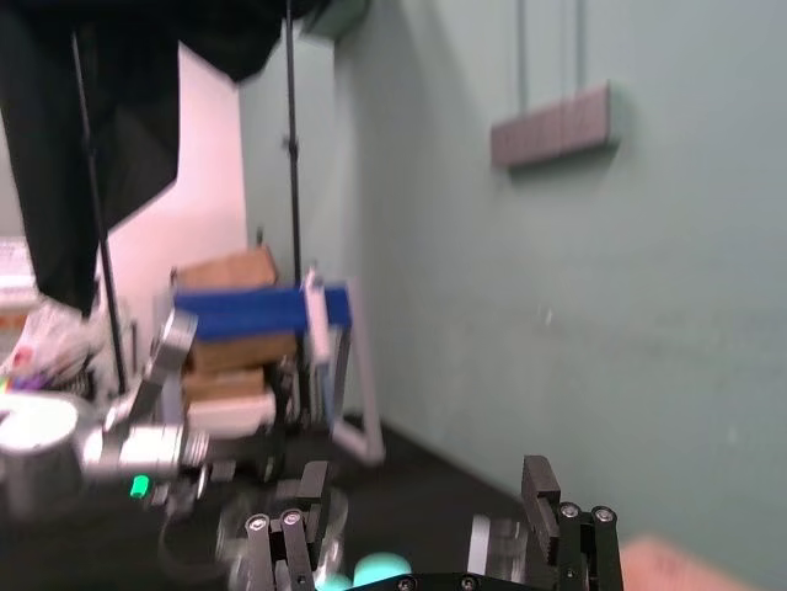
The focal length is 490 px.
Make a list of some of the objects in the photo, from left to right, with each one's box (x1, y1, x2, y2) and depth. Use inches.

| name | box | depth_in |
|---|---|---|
| black cloth | [0, 0, 285, 314] | 47.8 |
| white plastic bag | [0, 299, 97, 377] | 53.0 |
| cardboard box | [176, 245, 296, 374] | 74.7 |
| cardboard box | [182, 369, 264, 406] | 70.3 |
| clear glass | [216, 485, 348, 591] | 13.3 |
| clear glass | [486, 520, 528, 584] | 17.1 |
| grey wall box | [491, 82, 621, 167] | 30.1 |

